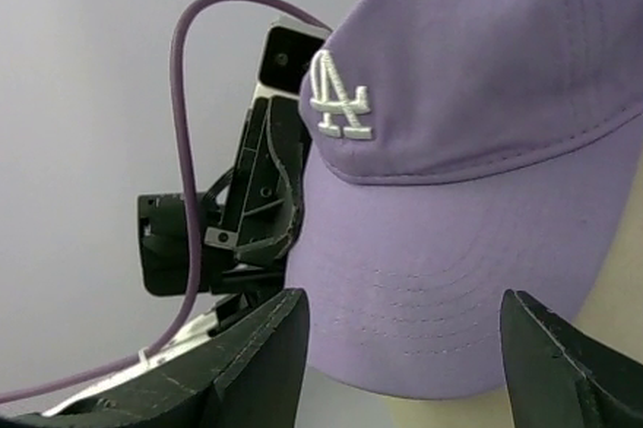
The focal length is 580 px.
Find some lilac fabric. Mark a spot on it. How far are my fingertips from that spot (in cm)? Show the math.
Where the fingertips would meet: at (393, 291), depth ≈ 14.9 cm
Lilac fabric: at (506, 59), depth ≈ 16.8 cm
Forward = object depth − fingertip depth = 16.8 − 14.9 = 1.9 cm
Right of the fingertips ≈ 3.3 cm
Down from the fingertips ≈ -6.5 cm
Total distance = √(forward² + right² + down²) = √(1.9² + 3.3² + (-6.5)²) = 7.5 cm
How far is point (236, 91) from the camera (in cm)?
59.5
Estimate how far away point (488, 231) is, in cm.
18.9
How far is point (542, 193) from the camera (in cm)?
18.6
